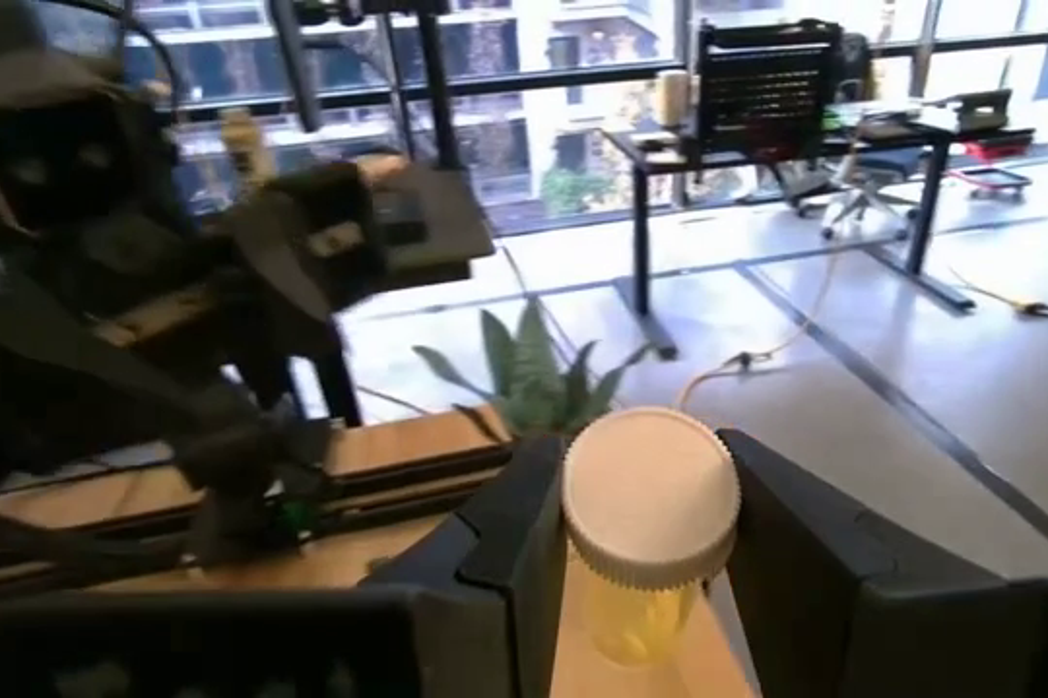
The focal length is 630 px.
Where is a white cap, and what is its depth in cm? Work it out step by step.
Position in the image: (649, 477)
Edges: (651, 408), (651, 588)
Size in the image = 588 - 408 = 180 px
Physical size ≈ 2.6 cm
Depth = focal length * physical size / size in the image = 630 * 2.6 / 180 = 9.1 cm
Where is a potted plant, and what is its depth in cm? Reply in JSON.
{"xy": [546, 400], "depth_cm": 56.5}
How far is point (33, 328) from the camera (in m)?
0.181
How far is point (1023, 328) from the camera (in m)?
2.550
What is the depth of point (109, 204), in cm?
21.9
